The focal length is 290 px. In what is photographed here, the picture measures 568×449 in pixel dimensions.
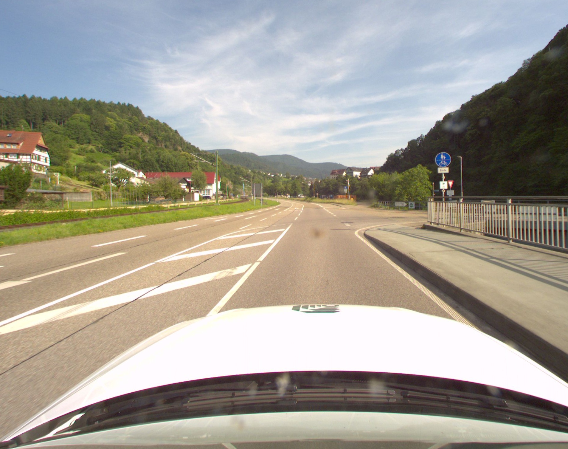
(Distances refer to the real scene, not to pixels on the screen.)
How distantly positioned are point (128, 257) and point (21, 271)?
6.82 feet

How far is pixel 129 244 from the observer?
11.0 metres

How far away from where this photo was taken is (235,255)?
8036 mm

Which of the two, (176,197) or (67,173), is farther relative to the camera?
(67,173)

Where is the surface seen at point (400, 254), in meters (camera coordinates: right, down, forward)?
(2.82, 0.70, 6.81)

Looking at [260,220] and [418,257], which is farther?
[260,220]

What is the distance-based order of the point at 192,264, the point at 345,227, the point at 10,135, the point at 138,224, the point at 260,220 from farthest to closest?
the point at 10,135, the point at 260,220, the point at 138,224, the point at 345,227, the point at 192,264

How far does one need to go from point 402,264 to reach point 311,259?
7.04 ft

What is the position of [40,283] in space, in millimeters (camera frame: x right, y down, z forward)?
(-4464, 1049, 5975)

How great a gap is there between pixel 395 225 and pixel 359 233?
15.1ft

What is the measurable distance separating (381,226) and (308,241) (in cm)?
634

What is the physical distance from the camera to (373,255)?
290 inches

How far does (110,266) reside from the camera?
24.3ft

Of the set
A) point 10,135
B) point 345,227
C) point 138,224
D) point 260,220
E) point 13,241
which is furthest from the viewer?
point 10,135

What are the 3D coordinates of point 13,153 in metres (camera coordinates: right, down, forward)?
(-66.46, -17.68, 77.34)

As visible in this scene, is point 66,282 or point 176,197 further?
point 176,197

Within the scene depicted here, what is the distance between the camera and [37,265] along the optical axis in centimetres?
786

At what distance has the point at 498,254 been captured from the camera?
5.81 m

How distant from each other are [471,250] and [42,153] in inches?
4218

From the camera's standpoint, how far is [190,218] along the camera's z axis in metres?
24.2

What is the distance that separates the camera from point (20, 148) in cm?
7811

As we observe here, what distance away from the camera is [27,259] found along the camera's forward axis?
8.72 metres

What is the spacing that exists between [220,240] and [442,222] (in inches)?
339
